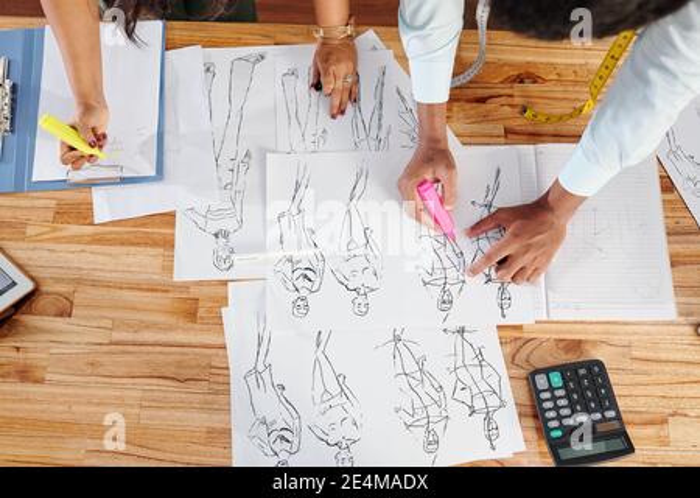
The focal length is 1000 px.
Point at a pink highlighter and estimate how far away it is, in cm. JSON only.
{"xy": [437, 209], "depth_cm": 134.5}
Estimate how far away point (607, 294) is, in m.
1.326
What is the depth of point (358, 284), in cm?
133.0
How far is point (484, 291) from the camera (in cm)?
133.2
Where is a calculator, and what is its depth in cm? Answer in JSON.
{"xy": [579, 413], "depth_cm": 126.9}
